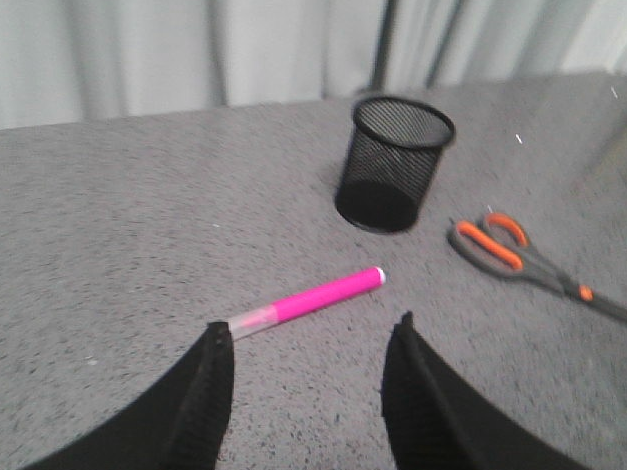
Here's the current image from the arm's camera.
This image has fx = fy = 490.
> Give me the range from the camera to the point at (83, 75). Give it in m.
0.487 m
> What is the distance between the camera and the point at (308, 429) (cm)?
29.8 cm
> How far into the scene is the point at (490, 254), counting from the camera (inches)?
17.4 in
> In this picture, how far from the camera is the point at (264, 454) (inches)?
11.1 in
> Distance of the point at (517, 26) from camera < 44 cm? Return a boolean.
False
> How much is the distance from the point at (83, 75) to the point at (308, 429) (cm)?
40.1 cm
